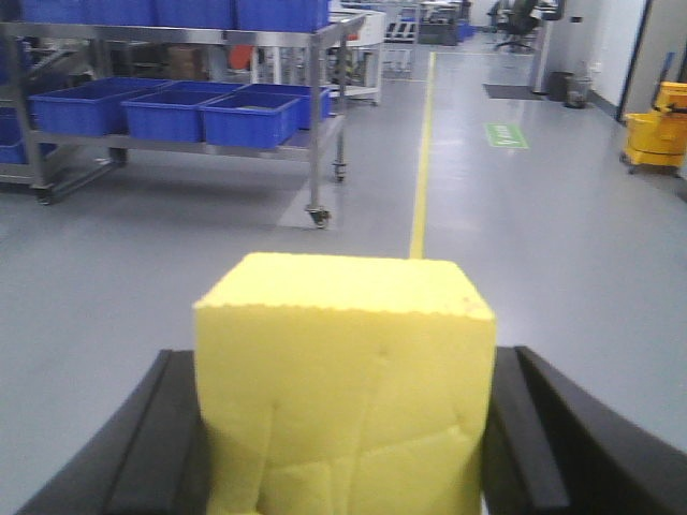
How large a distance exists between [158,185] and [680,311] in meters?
2.52

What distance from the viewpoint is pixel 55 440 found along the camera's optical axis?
1331 mm

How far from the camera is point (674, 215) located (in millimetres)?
2725

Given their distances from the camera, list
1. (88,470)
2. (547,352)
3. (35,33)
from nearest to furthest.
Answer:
1. (88,470)
2. (547,352)
3. (35,33)

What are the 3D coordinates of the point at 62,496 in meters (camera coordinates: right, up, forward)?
(-0.036, -0.033, 0.068)

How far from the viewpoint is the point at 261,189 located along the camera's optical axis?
9.648ft

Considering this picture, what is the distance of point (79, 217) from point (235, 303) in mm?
2758

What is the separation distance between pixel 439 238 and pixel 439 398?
7.821 ft

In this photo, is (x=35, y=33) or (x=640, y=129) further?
(x=640, y=129)

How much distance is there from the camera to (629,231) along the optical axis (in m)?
2.54

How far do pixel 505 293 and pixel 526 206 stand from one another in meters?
0.95

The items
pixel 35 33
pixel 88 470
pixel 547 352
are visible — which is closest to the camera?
pixel 88 470

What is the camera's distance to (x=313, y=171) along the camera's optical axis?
2411 millimetres

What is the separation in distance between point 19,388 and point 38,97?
4.690 feet

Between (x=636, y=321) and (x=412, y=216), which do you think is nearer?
(x=636, y=321)

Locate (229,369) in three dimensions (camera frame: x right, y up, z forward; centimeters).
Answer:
(-1.8, -2.1, 8.6)

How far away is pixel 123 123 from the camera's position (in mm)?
2529

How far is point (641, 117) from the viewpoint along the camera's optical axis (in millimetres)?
3287

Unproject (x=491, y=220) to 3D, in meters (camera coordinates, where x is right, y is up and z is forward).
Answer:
(0.733, 0.094, 2.630)

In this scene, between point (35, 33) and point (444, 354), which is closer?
point (444, 354)

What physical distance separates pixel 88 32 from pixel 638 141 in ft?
10.06

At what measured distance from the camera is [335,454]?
8.8 centimetres

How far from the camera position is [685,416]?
144.3cm
